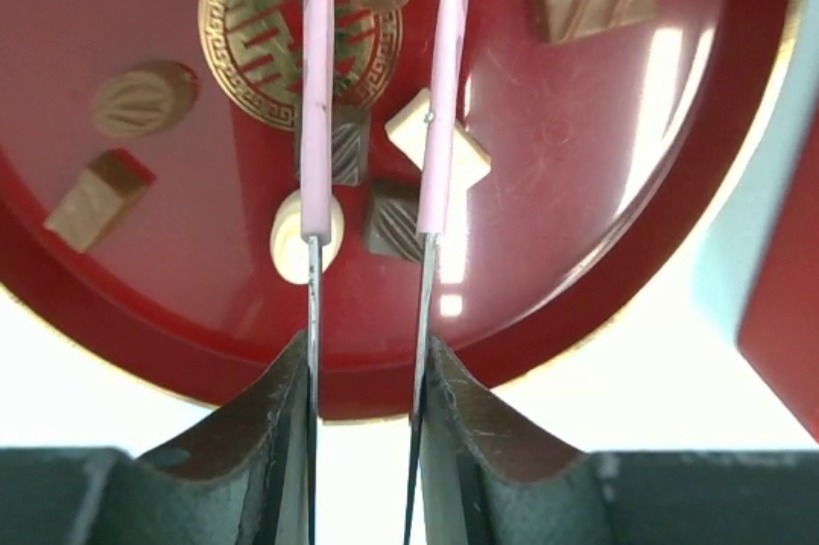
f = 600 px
If you covered the half of the photo that doesn't show the part of the red tray at pixel (0,56), which half would stay visible, right or left?
A. right
B. left

B

In an unaltered print of this photo, which half, right or left, should you tell a friend to check for the part of the red tray at pixel (0,56)?
A. right
B. left

B

